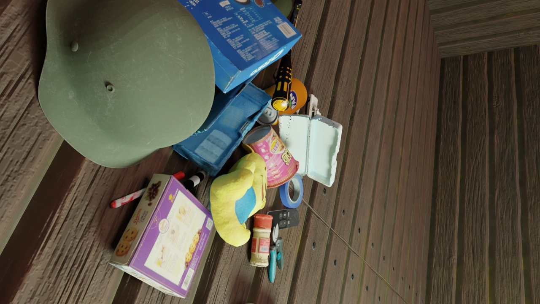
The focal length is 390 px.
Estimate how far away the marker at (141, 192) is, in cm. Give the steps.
Opposite edges: (110, 206), (184, 173)
Physical span across the line of sight: about 12.6 cm
Apparent span = sqrt((184 - 110)^2 + (206 - 173)^2) = 81 px
Depth = focal length * physical span / apparent span = 390 * 12.6 / 81 = 60.7 cm
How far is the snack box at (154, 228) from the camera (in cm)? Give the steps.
Opposite edges: (190, 192), (144, 283)
Physical span across the line of sight: about 15.7 cm
Apparent span = sqrt((190 - 144)^2 + (283 - 192)^2) = 102 px
Depth = focal length * physical span / apparent span = 390 * 15.7 / 102 = 60.0 cm
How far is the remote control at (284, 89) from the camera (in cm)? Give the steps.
Opposite edges: (288, 65), (283, 113)
Physical span across the line of sight: about 12.0 cm
Apparent span = sqrt((288 - 283)^2 + (113 - 65)^2) = 48 px
Depth = focal length * physical span / apparent span = 390 * 12.0 / 48 = 97.5 cm
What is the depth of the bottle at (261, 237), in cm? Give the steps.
Opposite edges: (263, 214), (258, 267)
Physical span across the line of sight: about 11.3 cm
Apparent span = sqrt((263 - 258)^2 + (267 - 214)^2) = 53 px
Depth = focal length * physical span / apparent span = 390 * 11.3 / 53 = 83.2 cm
